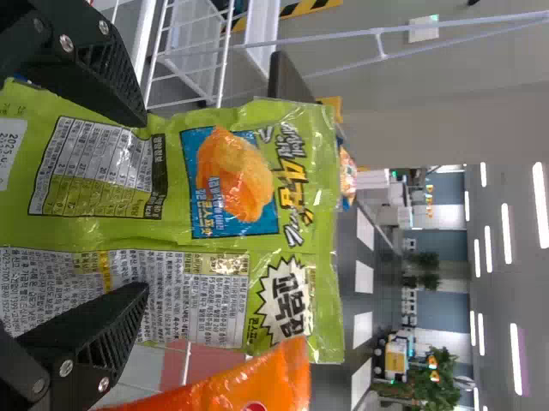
> How far is the spot at pixel (254, 53) to the spot at pixel (268, 29) (metres)? Tell me briefly.
Best guess: 0.245 m.
> How far is the spot at pixel (192, 341) to the green bag @ (232, 248) (metres)? Tell me briefly.
Best guess: 0.057 m.
> How far is the spot at pixel (113, 130) to the spot at pixel (221, 274) (metres)? Tell me briefly.
Best guess: 0.100 m.
> How far is the spot at pixel (102, 167) to the spot at pixel (359, 104) (metres)? Tell me briefly.
Best guess: 1.516 m.
> Along the viewing direction, how far away is the spot at pixel (221, 274) (metres)? Tell me briefly.
Approximately 0.179 m.
> camera to the spot at pixel (113, 130) distance pls
Use metres. Answer in a sentence.
The camera is 0.187 m from the spot at pixel (113, 130).
